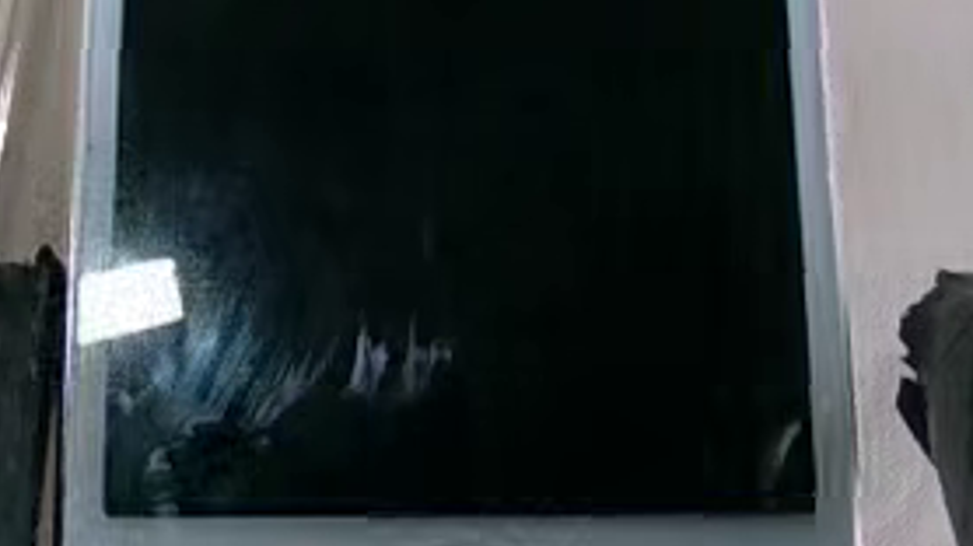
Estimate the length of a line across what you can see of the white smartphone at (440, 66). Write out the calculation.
Actual size ≈ 5.3 cm
Opposite edges: (85, 66), (820, 66)
Apparent size = 820 - 85 = 735 px
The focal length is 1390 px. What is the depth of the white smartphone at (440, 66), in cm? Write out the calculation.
Depth = focal length · actual size / apparent size = 1390 · 5.3 / 735 = 10.0 cm
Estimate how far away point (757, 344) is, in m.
0.10
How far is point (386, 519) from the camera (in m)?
0.09
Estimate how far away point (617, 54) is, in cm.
9.9
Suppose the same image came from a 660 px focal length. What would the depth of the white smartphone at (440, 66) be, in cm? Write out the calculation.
Depth = focal length · actual size / apparent size = 660 · 5.3 / 735 = 4.8 cm
